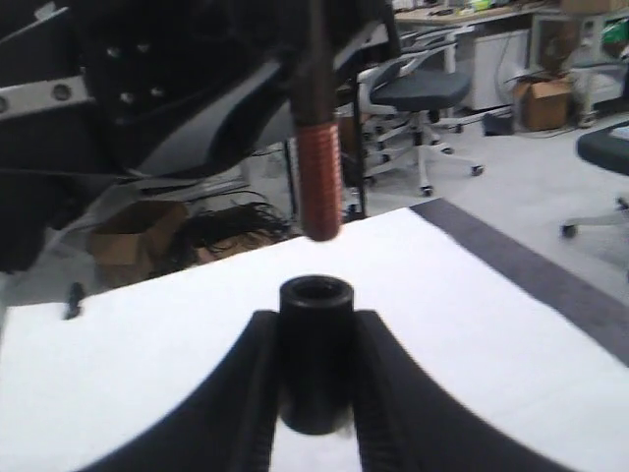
Please report the distance between the lens and the bolt @ [319, 181]. (Unit: meters) Answer in JSON.
Answer: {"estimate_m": 0.10}
Depth to the point at [371, 177], please. (Unit: meters) Answer in JSON.
Answer: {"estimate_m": 2.74}
the point at [221, 453] further from lens than the point at [47, 338]
Answer in JSON.
Answer: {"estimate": false}
What's the depth of the point at [601, 107] in this frame (meters)? Answer in JSON.
Answer: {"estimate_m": 3.09}
Find the distance between the point at [432, 43] and the camera. (Unit: meters) Answer in JSON.
Answer: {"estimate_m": 2.74}
Tell me the distance from the viewpoint to the point at [573, 218]. (Unit: meters) Answer in JSON.
Answer: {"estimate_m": 1.96}
How far is the point at [578, 196] from me, looking through this camera (meters)? Answer in JSON.
Answer: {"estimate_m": 2.25}
